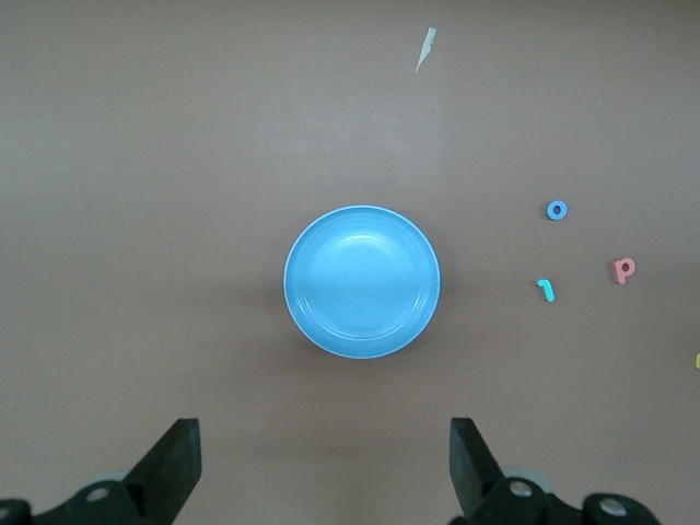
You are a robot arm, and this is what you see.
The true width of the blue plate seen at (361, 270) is 19.5 centimetres.
